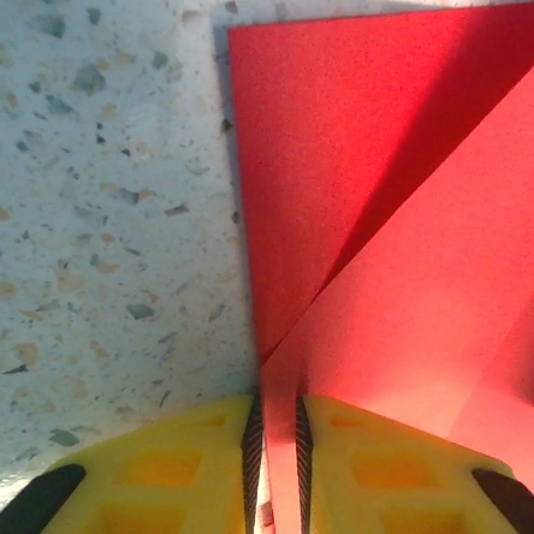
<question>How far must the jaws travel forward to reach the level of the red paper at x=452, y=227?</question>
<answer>9 mm</answer>
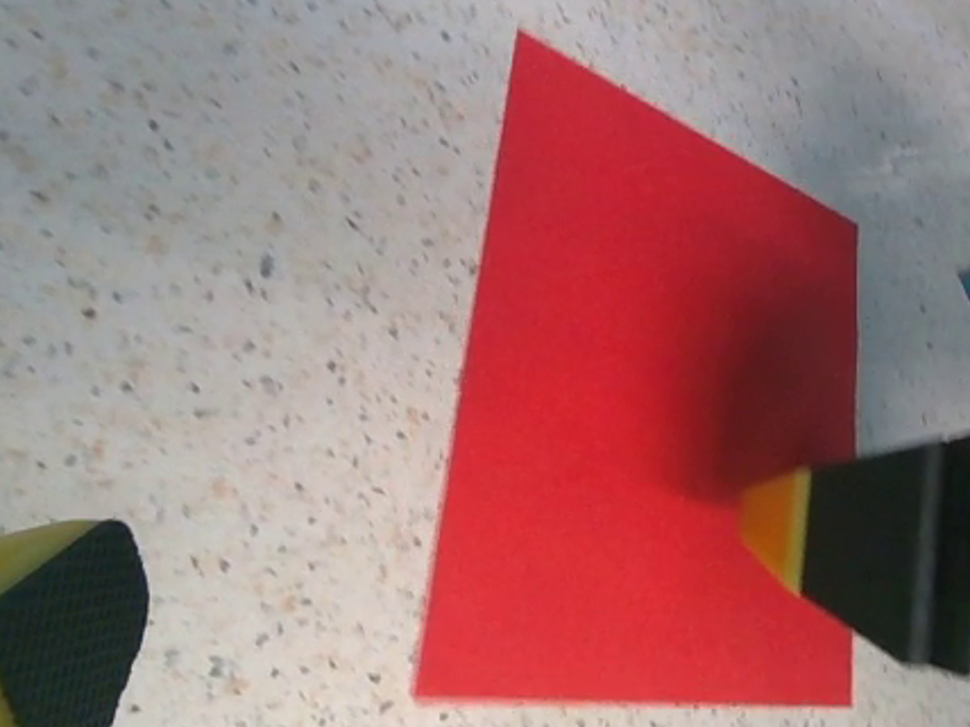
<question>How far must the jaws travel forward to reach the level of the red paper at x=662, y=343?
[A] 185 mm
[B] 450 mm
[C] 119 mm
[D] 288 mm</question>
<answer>[A] 185 mm</answer>
